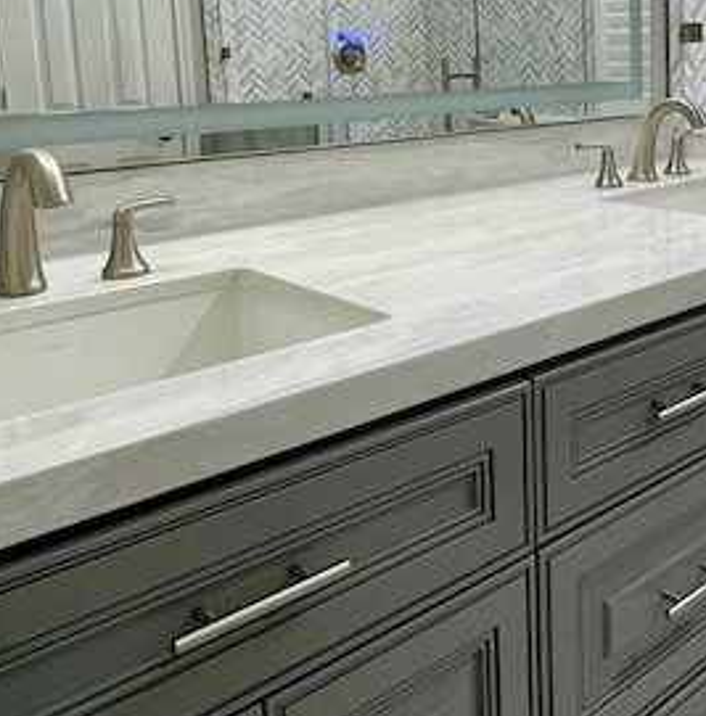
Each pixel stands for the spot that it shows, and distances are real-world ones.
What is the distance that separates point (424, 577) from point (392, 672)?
0.08 meters

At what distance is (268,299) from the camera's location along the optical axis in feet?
3.89

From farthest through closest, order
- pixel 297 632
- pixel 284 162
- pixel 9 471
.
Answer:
pixel 284 162 → pixel 297 632 → pixel 9 471

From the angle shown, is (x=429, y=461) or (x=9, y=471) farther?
(x=429, y=461)

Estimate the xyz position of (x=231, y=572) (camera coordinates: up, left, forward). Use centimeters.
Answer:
(-15, 8, 77)

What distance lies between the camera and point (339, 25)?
1.48m

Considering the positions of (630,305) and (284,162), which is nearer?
(630,305)

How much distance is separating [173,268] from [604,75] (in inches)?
43.1

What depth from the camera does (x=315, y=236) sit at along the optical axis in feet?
4.52

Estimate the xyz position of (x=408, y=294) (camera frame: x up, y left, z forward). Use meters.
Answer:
(0.07, -0.06, 1.02)

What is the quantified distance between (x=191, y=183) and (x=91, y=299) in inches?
13.0

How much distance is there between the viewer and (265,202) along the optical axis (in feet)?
4.85

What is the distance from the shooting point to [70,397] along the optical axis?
3.74 feet

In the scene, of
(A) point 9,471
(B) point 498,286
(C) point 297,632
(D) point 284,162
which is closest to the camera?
(A) point 9,471

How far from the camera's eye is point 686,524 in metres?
1.12

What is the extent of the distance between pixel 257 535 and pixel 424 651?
0.23 meters

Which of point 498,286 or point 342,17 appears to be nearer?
point 498,286

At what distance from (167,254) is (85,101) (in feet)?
0.76

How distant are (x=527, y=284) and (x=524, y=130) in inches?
33.2

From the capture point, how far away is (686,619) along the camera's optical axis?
1.16 meters

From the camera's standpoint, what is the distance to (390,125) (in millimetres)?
1595

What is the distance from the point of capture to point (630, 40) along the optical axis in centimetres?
190

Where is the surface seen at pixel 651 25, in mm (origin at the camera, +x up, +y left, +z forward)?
(748, -668, 1927)
